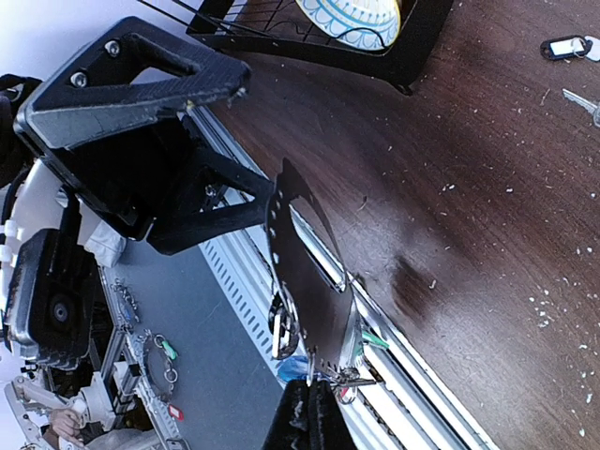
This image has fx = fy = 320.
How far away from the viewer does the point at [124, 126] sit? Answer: ~9.0cm
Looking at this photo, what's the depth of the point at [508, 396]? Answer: ~19.8cm
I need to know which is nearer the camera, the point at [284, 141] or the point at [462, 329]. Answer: the point at [462, 329]
